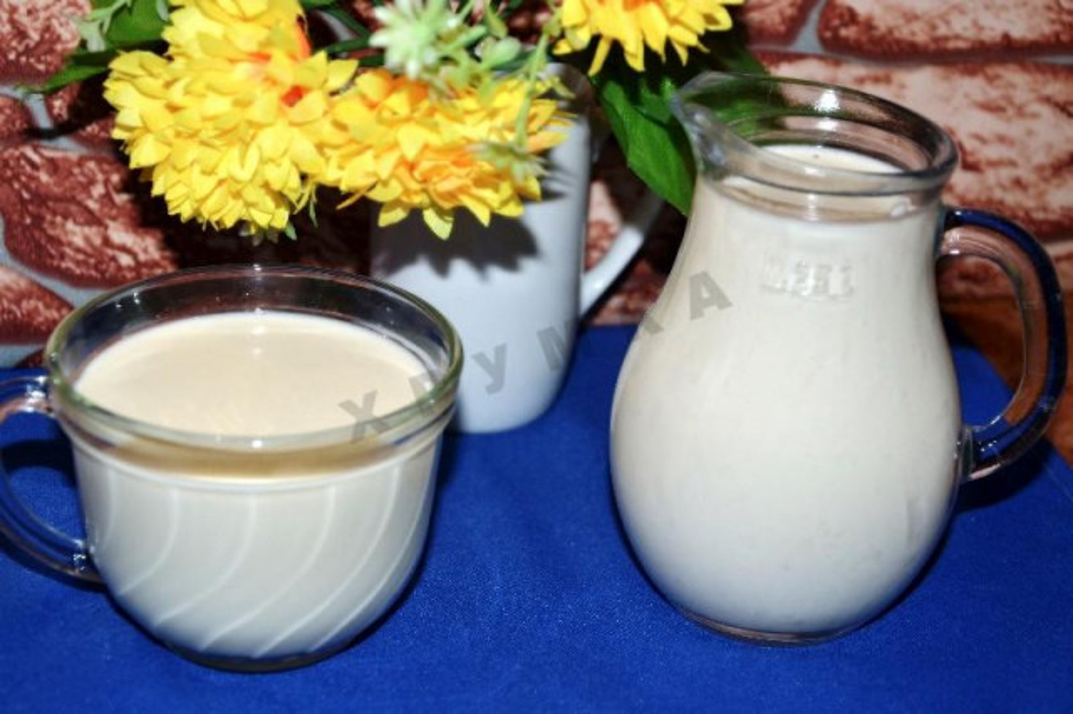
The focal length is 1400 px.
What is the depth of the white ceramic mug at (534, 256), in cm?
77.1
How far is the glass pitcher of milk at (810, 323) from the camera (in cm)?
61.1
